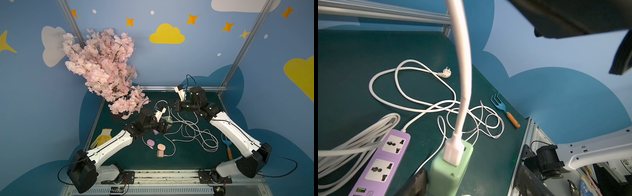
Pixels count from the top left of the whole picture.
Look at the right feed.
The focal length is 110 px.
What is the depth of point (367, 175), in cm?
19.7
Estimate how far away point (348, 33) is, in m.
0.336
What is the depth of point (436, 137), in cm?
31.9
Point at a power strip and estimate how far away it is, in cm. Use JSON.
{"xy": [385, 162], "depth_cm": 21.7}
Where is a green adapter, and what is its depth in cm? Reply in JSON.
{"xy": [447, 171], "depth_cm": 7.7}
